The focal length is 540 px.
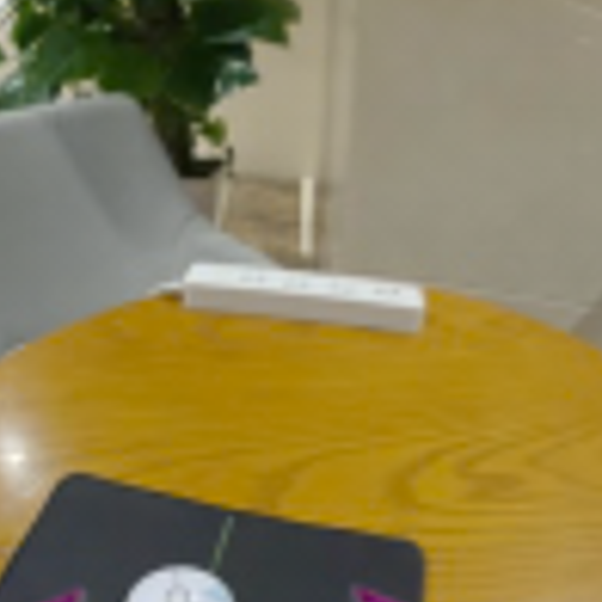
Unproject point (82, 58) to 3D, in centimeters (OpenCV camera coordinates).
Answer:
(-49.4, -61.4, 113.7)

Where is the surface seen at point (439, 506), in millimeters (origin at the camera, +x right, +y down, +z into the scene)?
(98, 135, 339)

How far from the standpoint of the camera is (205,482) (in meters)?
0.340

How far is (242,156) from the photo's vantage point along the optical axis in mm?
3821

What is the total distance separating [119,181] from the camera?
1057 mm

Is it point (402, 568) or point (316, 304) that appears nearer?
point (402, 568)

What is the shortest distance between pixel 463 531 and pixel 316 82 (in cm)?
363.3

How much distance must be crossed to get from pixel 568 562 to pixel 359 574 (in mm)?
153

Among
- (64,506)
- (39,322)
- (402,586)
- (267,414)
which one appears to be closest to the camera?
(402,586)

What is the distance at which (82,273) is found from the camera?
102.0 cm

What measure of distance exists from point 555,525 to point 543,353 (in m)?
0.234

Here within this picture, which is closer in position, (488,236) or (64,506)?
(64,506)

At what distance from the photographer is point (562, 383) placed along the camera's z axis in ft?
1.579

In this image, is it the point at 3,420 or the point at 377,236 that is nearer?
the point at 3,420

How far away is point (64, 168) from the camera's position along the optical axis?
3.273ft

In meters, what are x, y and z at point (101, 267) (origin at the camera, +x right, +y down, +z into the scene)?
(-0.400, -0.078, 1.044)

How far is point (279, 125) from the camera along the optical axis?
3.711 metres

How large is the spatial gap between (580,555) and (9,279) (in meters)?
1.007

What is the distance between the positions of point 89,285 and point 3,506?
78.6 centimetres

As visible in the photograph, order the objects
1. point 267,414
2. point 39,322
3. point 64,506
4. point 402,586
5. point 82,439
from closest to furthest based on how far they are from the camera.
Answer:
1. point 402,586
2. point 64,506
3. point 82,439
4. point 267,414
5. point 39,322

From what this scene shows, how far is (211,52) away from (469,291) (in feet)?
2.807

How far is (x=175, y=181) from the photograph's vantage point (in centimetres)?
111.8

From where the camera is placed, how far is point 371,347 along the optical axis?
0.500 meters
